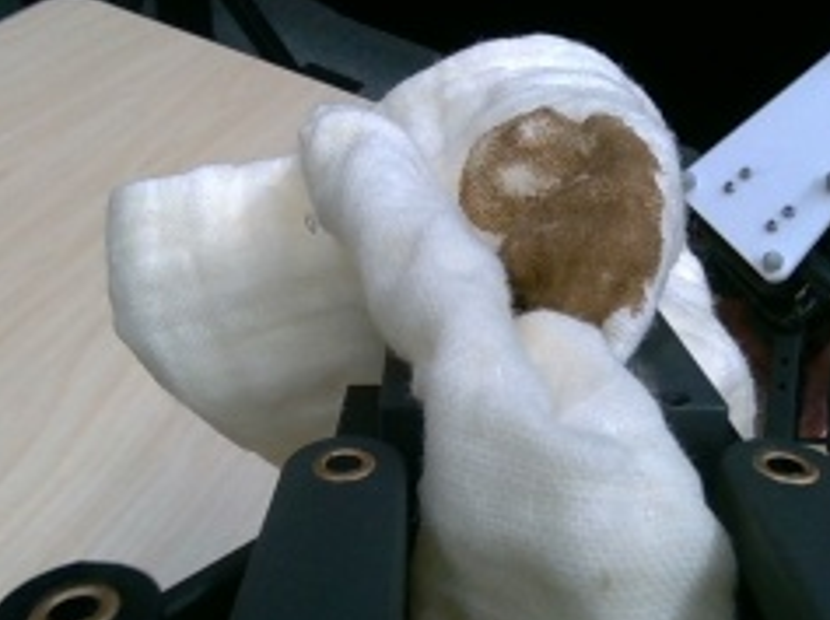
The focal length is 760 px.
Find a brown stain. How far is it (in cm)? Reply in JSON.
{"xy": [562, 194], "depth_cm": 9.3}
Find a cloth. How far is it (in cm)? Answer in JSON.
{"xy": [460, 236], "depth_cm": 9.0}
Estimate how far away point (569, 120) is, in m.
0.096
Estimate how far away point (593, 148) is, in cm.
9.5
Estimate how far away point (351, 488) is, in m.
0.071
